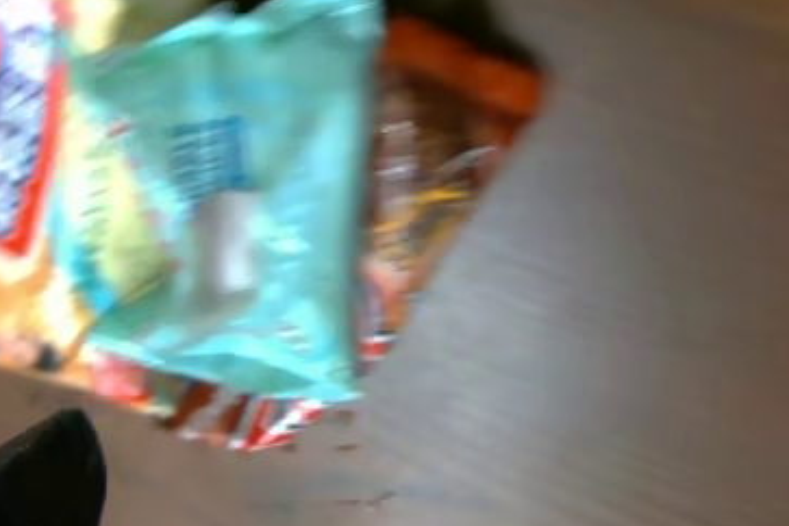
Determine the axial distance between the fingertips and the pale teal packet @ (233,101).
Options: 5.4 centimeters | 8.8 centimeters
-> 8.8 centimeters
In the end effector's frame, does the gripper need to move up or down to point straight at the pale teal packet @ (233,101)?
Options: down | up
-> up
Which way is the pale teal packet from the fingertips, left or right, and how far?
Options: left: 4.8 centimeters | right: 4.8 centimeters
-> left: 4.8 centimeters
